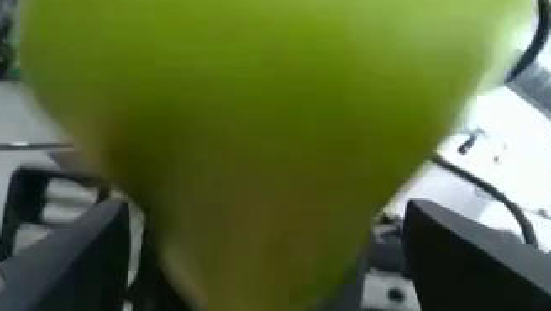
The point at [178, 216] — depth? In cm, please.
8.7
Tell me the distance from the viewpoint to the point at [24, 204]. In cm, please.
18.8
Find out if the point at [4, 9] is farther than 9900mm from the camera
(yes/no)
No.
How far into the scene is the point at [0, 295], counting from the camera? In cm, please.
6.4
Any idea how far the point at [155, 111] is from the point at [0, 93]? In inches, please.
187.4
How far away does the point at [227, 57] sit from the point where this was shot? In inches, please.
2.6
